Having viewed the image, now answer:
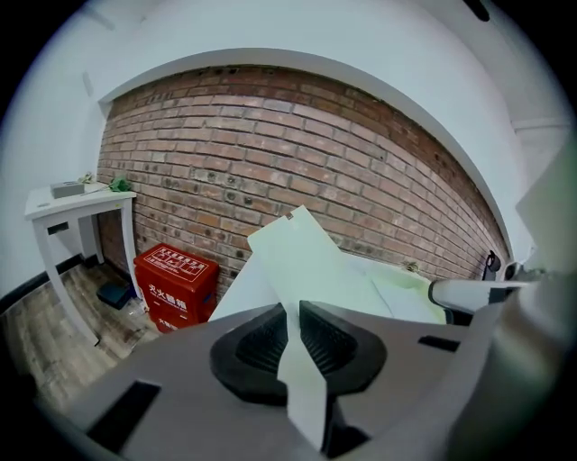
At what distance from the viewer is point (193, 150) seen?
459mm

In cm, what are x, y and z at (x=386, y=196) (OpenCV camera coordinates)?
(41.0, -15.2, 50.6)

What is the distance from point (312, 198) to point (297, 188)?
0.221ft

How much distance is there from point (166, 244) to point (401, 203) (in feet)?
3.745

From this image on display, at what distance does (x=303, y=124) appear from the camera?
44.2cm

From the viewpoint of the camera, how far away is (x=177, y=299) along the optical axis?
415 millimetres

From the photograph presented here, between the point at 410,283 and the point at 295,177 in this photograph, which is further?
the point at 295,177

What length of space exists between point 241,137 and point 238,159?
93mm

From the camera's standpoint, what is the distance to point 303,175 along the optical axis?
492 mm

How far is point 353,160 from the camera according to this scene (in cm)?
47.4

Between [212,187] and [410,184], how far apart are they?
0.877 metres

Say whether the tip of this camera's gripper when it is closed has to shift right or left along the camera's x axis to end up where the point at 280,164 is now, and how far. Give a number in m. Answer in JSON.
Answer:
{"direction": "left", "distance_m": 0.046}

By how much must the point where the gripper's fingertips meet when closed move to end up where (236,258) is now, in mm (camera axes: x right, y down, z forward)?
(-250, 68, 467)

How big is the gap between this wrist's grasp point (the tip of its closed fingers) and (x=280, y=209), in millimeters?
440

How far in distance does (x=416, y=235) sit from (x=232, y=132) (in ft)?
3.179

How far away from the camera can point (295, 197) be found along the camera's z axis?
20.20 inches

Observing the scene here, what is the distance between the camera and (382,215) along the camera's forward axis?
0.526 m

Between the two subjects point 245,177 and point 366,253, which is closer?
point 245,177

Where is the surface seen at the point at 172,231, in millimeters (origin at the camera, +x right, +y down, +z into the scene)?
(-582, 0, 545)

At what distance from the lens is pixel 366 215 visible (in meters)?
0.528

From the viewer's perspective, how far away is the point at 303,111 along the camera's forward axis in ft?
1.399

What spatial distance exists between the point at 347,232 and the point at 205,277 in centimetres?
60.7

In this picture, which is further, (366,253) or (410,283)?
(366,253)

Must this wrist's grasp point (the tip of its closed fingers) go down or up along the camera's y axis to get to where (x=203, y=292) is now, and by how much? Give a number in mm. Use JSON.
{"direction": "down", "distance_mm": 186}

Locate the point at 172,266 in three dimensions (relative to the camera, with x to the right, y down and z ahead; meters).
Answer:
(-0.484, 0.141, 0.444)
